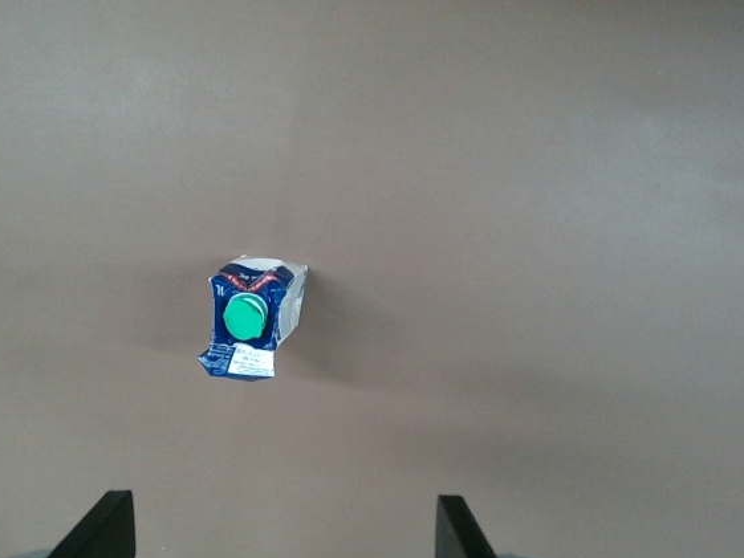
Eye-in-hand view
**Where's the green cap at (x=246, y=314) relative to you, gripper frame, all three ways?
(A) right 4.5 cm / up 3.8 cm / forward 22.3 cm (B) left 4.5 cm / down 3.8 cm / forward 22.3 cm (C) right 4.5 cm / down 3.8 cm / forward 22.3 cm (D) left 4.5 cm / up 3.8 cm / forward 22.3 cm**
D

